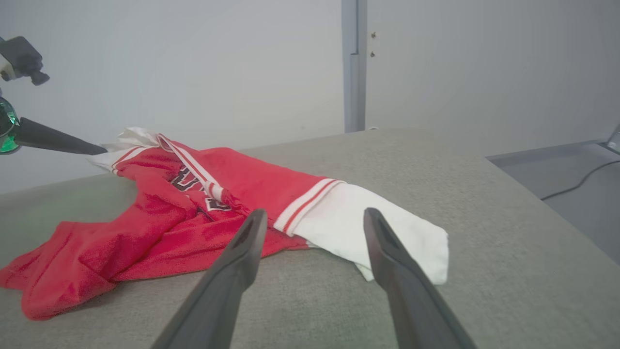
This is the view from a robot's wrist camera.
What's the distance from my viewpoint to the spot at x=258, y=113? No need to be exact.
54 centimeters

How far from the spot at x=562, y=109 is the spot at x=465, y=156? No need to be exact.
79 centimeters

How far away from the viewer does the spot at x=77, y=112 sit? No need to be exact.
46 centimeters

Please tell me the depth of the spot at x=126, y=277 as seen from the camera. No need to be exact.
19 centimeters

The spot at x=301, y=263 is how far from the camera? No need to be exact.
21 centimeters

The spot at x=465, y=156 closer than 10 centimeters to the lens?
No

